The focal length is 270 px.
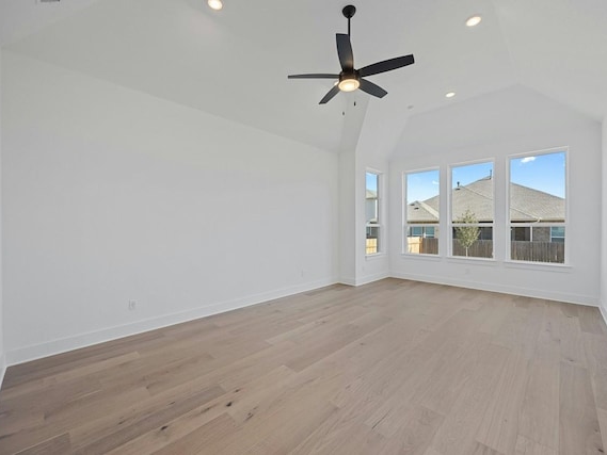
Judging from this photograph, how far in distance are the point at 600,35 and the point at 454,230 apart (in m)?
3.83

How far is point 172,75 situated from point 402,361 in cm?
388

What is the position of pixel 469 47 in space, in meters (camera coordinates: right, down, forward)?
(1.93, -2.08, 3.07)

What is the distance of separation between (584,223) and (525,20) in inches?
132

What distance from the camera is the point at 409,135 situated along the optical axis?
5.49m

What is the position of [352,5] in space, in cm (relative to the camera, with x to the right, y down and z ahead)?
(45, -202, 245)

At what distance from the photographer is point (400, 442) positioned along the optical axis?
5.00 feet

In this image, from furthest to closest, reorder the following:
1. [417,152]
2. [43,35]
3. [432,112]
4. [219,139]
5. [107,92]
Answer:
[417,152], [432,112], [219,139], [107,92], [43,35]

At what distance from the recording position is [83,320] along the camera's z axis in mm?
2848

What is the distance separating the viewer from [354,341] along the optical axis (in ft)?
9.50

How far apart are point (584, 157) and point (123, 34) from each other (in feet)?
20.5

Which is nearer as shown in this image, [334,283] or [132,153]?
[132,153]

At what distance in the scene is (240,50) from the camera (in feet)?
9.97

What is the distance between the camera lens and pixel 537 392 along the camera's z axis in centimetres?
194

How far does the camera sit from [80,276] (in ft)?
9.29

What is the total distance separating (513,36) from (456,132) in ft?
7.71

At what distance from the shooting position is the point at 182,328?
3.32 meters

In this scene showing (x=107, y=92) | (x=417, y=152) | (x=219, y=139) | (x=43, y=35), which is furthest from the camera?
(x=417, y=152)

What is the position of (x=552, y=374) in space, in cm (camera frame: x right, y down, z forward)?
(206, 122, 217)

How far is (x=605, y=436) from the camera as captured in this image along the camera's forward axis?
1524 mm

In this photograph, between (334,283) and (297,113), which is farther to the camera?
(334,283)

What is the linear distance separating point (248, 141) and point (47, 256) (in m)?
2.77
